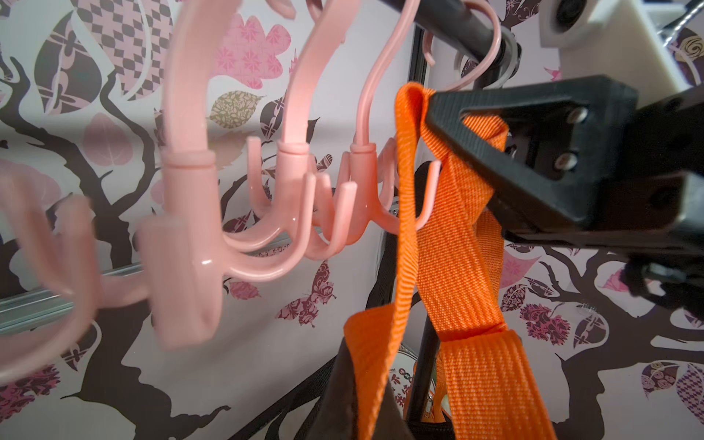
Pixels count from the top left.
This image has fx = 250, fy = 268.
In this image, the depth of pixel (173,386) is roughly 44.0 cm.
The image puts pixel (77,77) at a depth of 25.1 cm.
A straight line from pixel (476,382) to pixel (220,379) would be 55.9 cm long.
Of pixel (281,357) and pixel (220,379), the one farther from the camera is pixel (281,357).
